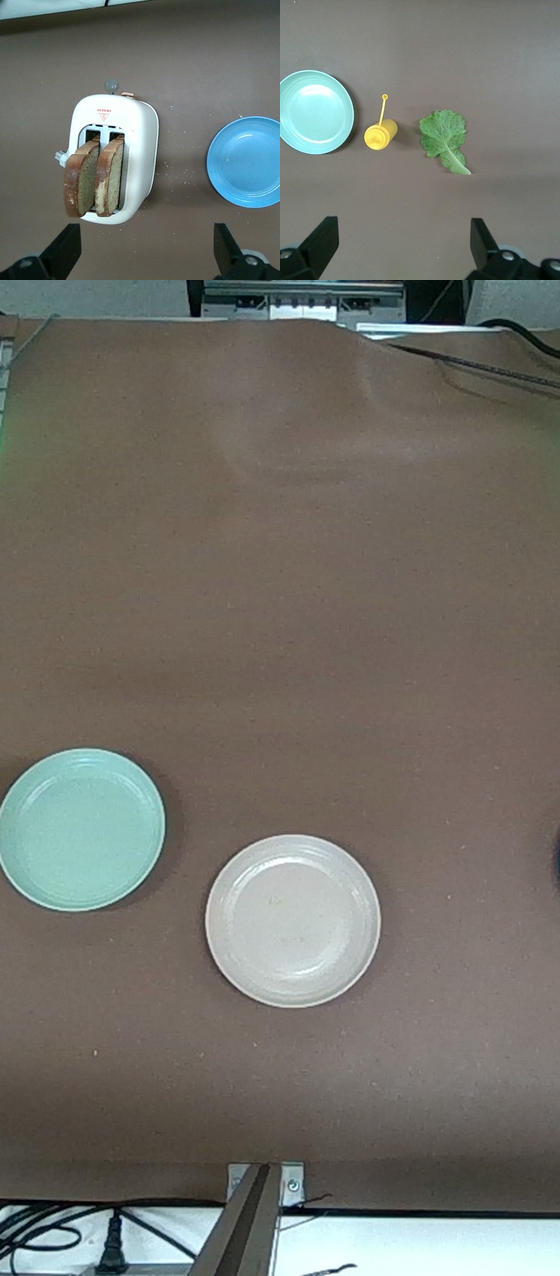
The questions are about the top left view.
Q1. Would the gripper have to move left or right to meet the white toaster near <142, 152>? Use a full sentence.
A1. In the photo, the white toaster near <142, 152> is found to the left of the gripper.

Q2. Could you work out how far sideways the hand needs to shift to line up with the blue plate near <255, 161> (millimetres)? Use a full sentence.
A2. The horizontal offset in the image from the tool tip to the blue plate near <255, 161> is 213 mm right.

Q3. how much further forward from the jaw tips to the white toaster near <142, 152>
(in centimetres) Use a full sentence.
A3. Ignoring sideways offset, the white toaster near <142, 152> is ahead of the fingertips along the tool axis by 21.3 cm.

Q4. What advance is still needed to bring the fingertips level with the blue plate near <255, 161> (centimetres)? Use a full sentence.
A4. The approach depth from the fingertips to the blue plate near <255, 161> is about 33.1 cm.

